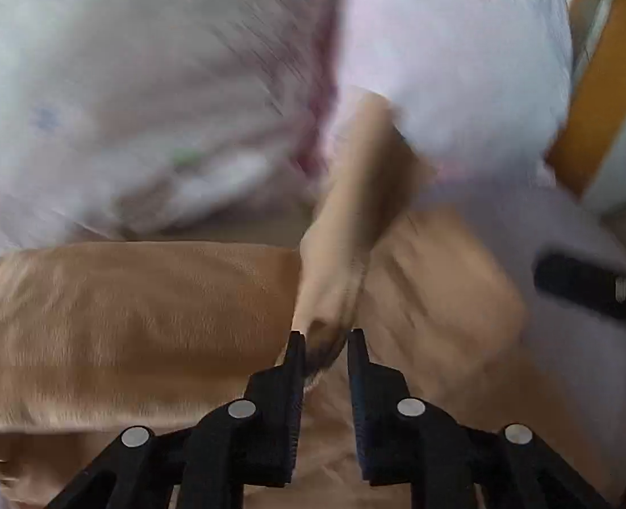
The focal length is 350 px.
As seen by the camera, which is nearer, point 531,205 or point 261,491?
point 261,491

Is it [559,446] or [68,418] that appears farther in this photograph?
[559,446]

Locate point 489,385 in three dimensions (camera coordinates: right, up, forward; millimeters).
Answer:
(132, -99, 229)

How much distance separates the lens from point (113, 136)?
0.221m

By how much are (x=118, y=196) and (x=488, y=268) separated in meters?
0.343

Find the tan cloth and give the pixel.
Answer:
[357,202]

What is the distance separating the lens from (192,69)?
9.01 inches

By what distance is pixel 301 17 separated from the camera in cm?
25.7

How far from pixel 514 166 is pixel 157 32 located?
0.518 m

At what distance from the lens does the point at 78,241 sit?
0.839 ft

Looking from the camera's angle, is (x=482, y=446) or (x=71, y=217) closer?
(x=482, y=446)

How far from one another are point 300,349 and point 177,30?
0.773 feet

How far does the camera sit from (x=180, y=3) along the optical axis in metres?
0.193

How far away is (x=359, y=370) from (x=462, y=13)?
0.384m

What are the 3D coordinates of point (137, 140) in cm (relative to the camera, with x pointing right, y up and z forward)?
(-13.4, 8.7, 23.4)

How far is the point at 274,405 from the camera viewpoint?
0.080 m

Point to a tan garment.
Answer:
(113, 327)

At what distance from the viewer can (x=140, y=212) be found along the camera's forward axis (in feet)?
0.904

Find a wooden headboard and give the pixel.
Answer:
(618,32)

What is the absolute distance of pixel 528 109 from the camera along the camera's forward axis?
382 mm
